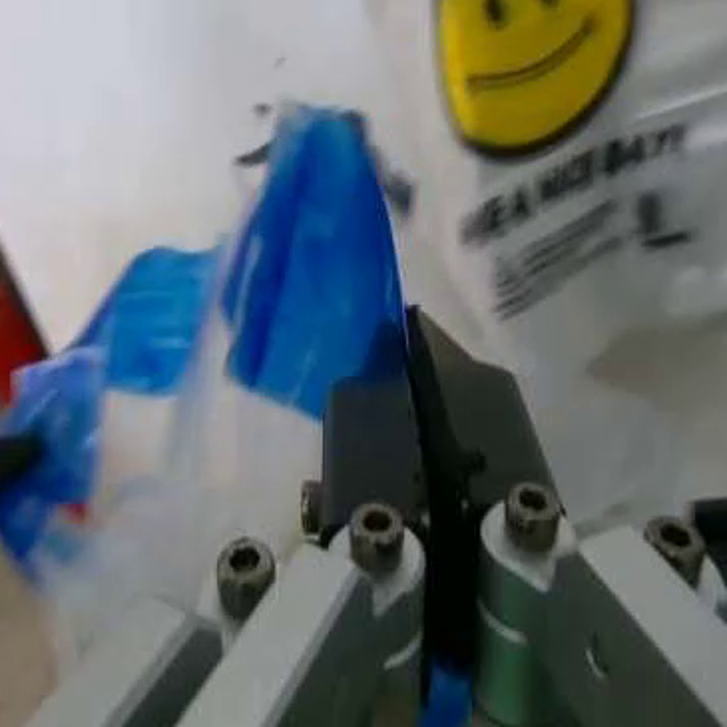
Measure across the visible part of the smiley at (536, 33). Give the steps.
True size ≈ 13.3 cm
Endpoints: (437, 33), (630, 33)
Apparent size = 630 - 437 = 193 px
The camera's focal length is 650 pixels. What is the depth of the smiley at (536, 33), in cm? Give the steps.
Depth = focal length × true size / apparent size = 650 × 13.3 / 193 = 44.8 cm
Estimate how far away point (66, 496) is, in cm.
29.9
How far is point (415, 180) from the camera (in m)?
0.545
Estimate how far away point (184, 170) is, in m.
0.705
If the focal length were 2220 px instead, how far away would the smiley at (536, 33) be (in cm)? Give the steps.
Depth = focal length × true size / apparent size = 2220 × 13.3 / 193 = 153.0 cm
